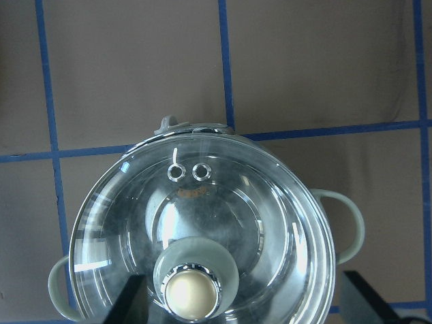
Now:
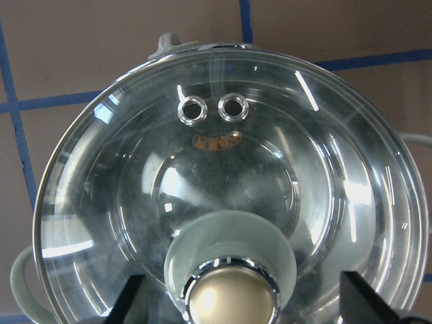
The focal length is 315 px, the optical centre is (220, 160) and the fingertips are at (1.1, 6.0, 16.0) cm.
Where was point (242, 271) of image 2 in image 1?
[201, 274]
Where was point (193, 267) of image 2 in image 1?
[171, 268]
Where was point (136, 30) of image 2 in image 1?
[148, 105]
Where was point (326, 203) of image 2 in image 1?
[283, 238]
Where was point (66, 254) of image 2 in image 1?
[90, 269]
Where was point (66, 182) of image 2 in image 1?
[93, 214]
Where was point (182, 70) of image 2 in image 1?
[172, 147]
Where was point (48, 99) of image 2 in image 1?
[81, 150]
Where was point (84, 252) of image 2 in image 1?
[102, 269]
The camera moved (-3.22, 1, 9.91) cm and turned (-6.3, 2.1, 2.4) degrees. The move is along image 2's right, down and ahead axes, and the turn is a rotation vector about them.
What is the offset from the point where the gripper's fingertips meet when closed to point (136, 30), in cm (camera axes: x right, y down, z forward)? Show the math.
Match in image 1: (148, 105)
Lens distortion: small
Without the rotation = (148, 105) rotated by (6.3, -2.1, -2.4) degrees = (131, 71)
Disparity in y = 71 - 30 = 41 px
Pixels from centre = 71 - 160 = -89 px
Depth = (focal length * move down - pixels from centre * move ahead) / disparity = (315 * 1 - (-89) * 9.91) / 41 = (315 - (-881.99)) / 41 = 1196.99 / 41 = 29.2 cm
Right of the camera = (x - centre x) * depth / focal length = (136 - 220) * 29.2 / 315 = -7.8 cm
Down from the camera = (y - centre y) * depth / focal length = (30 - 160) * 29.2 / 315 = -12.1 cm
Offset = (right, down, depth) - fingertips = (-7.8, -12.1, 29.2) - (1.1, 6.0, 16.0) = (-8.9, -18.1, 13.2) cm
Would the fingertips close on that exact spot? no
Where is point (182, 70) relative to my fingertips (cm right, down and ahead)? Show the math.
Match in image 1: (172, 147)
Lens distortion: small
Without the rotation = (172, 147) rotated by (6.3, -2.1, -2.4) degrees = (158, 114)
Disparity in y = 114 - 70 = 44 px
Pixels from centre = 114 - 160 = -46 px
Depth = (focal length * move down - pixels from centre * move ahead) / disparity = (315 * 1 - (-46) * 9.91) / 44 = (315 - (-455.86)) / 44 = 770.86 / 44 = 17.5 cm
Right of the camera = (x - centre x) * depth / focal length = (182 - 220) * 17.5 / 315 = -2.1 cm
Down from the camera = (y - centre y) * depth / focal length = (70 - 160) * 17.5 / 315 = -5.0 cm
Offset = (right, down, depth) - fingertips = (-2.1, -5.0, 17.5) - (1.1, 6.0, 16.0) = (-3.2, -11.0, 1.5) cm
Would the fingertips close on that exact spot? no
